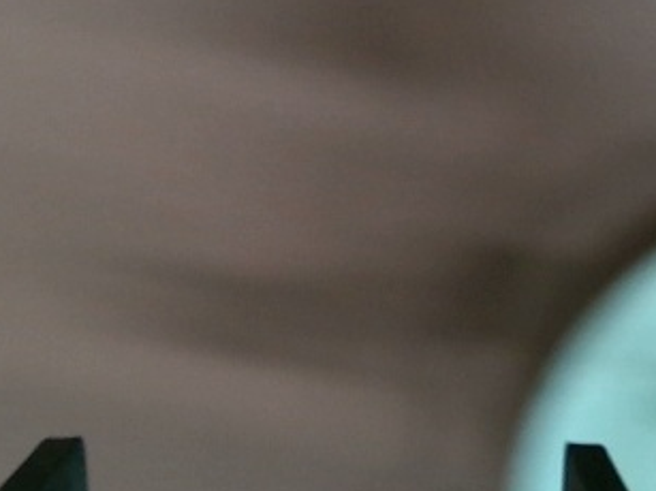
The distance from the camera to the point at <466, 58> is 20.7 centimetres.
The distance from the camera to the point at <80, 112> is 23.0 centimetres.
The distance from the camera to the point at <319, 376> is 25.1 centimetres.
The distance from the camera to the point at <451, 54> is 20.7 centimetres.
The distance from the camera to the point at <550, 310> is 23.0 centimetres.
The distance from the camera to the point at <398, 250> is 23.1 centimetres.
